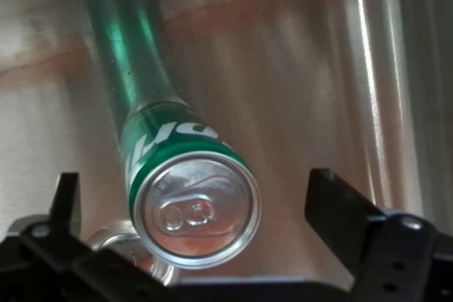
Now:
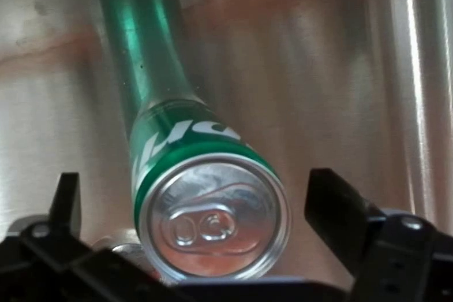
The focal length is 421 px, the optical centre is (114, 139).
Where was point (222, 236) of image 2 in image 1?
[204, 221]
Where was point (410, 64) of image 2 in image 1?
[365, 64]
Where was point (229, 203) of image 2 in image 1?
[209, 193]
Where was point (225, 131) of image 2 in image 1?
[205, 131]
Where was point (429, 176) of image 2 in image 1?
[385, 162]
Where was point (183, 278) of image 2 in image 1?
[174, 260]
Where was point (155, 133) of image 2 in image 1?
[144, 134]
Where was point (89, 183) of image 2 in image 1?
[85, 181]
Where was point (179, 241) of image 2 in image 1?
[168, 226]
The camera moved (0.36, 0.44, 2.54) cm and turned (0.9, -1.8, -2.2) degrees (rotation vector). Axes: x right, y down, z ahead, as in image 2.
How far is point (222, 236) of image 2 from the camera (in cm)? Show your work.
In image 1: (204, 221)
Lens distortion: small
With the camera's turn undone = (204, 221) rotated by (-0.9, 1.8, 2.2) degrees = (215, 232)
Disparity in x = 215 - 222 = -7 px, too small to triangulate
Depth ~ 15.2 cm
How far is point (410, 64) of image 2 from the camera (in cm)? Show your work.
In image 1: (365, 64)
Lens distortion: small
With the camera's turn undone = (365, 64) rotated by (-0.9, 1.8, 2.2) degrees = (385, 79)
Disparity in x = 385 - 410 = -25 px
Pixels from centre = 385 - 114 = 271 px
Depth = (focal length * move right - pixels from centre * move ahead) / disparity = (421 * 0.36 - 271 * 2.54) / (-25) = (151.56 - 688.34) / (-25) = -536.78 / (-25) = 21.5 cm
